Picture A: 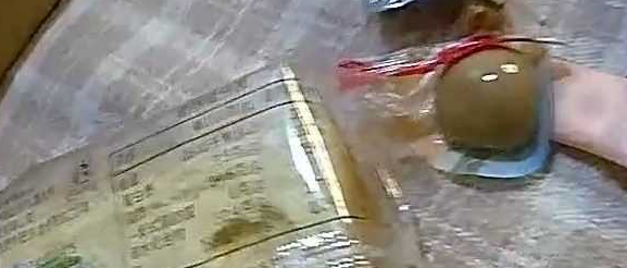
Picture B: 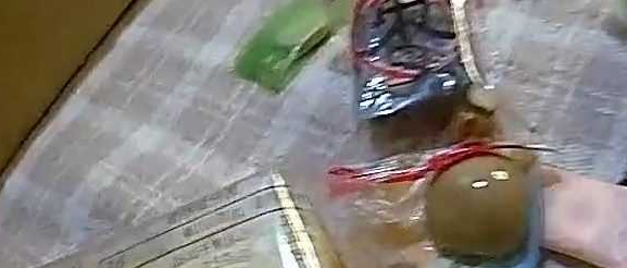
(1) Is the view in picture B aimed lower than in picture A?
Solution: no
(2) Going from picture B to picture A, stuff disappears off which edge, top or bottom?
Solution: top
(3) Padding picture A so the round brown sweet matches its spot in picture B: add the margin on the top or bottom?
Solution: top
